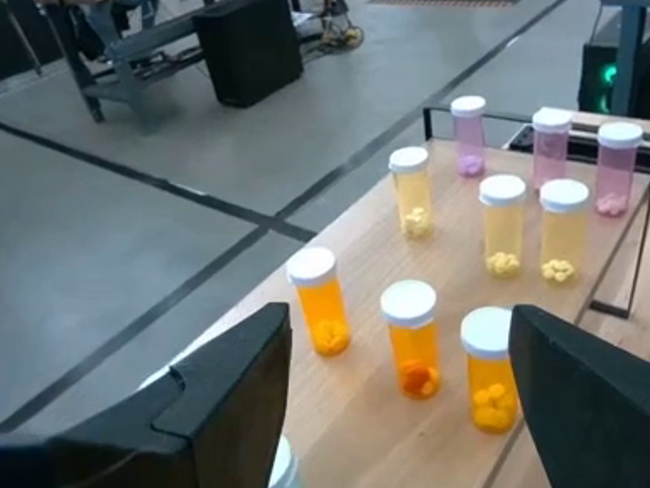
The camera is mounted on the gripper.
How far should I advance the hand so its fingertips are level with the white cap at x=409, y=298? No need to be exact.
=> 5 inches
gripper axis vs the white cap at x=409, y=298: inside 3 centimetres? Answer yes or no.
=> no
